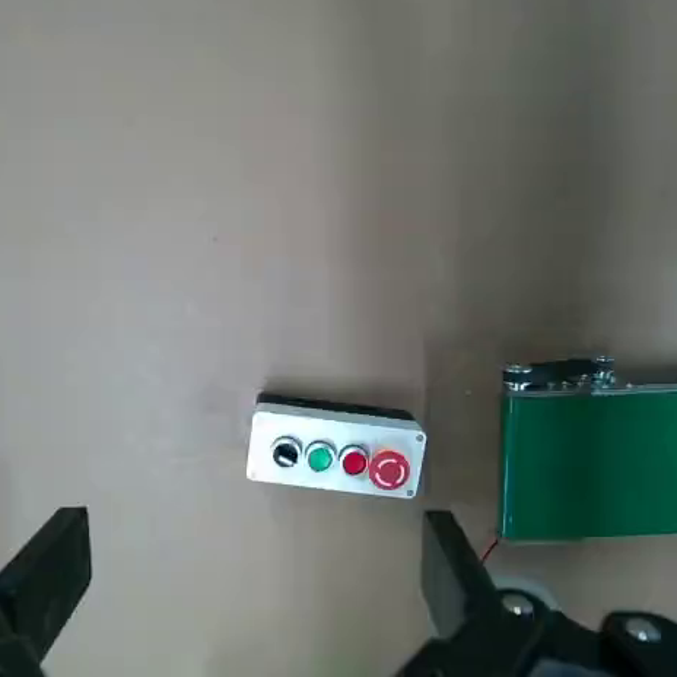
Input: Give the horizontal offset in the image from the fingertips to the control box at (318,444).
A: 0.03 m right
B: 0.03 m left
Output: A
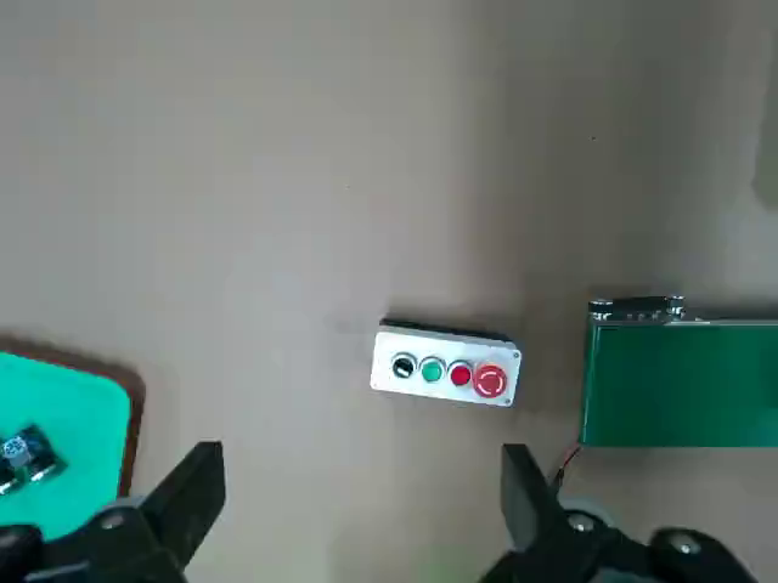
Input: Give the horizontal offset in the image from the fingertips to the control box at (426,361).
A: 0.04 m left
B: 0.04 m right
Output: B
